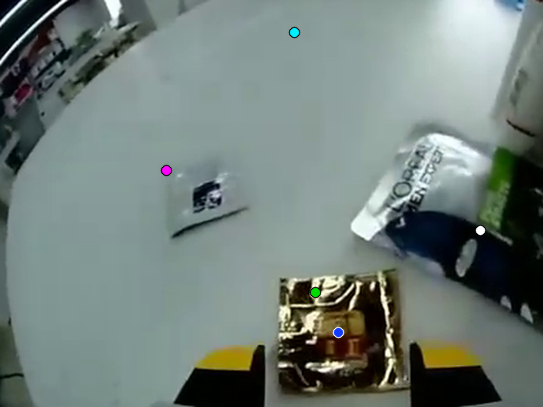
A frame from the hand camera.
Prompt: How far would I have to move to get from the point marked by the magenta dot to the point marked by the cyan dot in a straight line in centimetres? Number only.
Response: 27

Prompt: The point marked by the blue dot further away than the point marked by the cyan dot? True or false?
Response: false

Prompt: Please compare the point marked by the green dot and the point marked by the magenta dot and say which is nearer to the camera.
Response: point marked by the green dot

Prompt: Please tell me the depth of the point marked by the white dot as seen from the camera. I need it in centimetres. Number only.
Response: 12

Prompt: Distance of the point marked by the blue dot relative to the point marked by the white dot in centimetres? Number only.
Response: 10

